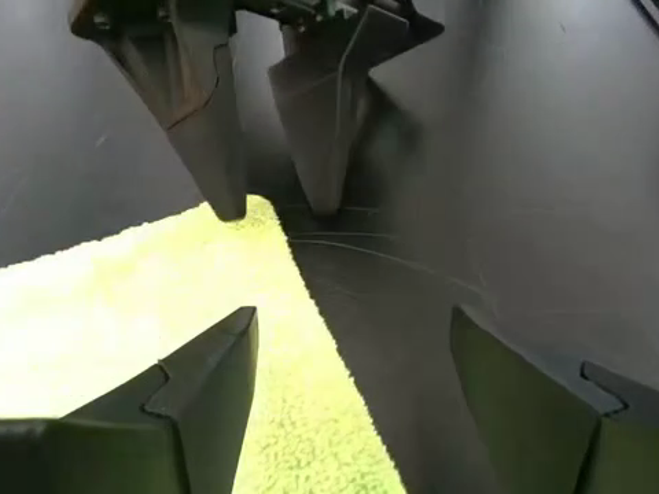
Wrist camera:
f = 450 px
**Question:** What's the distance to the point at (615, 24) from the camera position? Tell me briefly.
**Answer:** Depth: 26.3 cm.

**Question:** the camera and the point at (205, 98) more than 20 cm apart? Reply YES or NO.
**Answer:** NO

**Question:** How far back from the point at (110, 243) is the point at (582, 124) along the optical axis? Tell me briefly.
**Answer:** The point at (582, 124) is 3.5 cm farther back.

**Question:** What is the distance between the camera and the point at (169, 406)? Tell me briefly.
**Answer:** The point at (169, 406) sits about 6.0 cm away.

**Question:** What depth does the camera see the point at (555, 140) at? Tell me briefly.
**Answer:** Close to 20.8 cm.

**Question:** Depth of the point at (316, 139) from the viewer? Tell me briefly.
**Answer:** It's 17.5 cm away.

